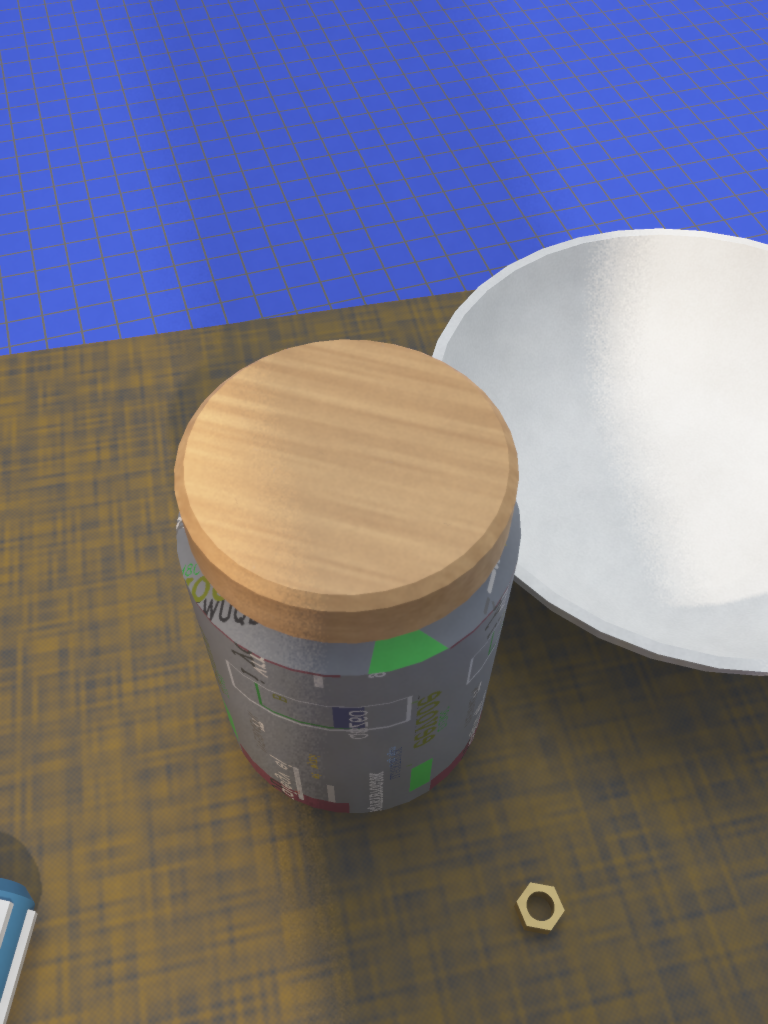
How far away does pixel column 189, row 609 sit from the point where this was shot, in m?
0.265

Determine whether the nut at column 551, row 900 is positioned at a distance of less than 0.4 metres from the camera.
Yep.

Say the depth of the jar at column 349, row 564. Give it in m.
0.153

